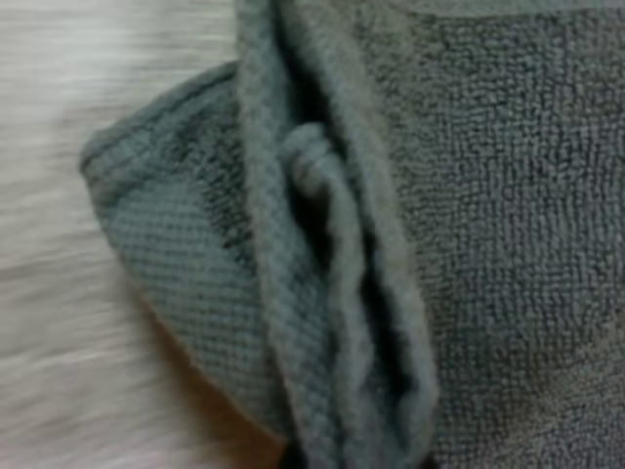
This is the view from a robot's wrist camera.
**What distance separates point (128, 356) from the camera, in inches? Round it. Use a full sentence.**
From where the picture was taken, point (128, 356) is about 7 inches away.

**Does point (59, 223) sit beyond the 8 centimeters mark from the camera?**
yes

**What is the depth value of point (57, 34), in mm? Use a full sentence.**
The camera is separated from point (57, 34) by 156 millimeters.

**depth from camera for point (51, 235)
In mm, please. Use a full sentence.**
From where the picture was taken, point (51, 235) is about 162 millimeters away.

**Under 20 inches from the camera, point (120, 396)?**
yes

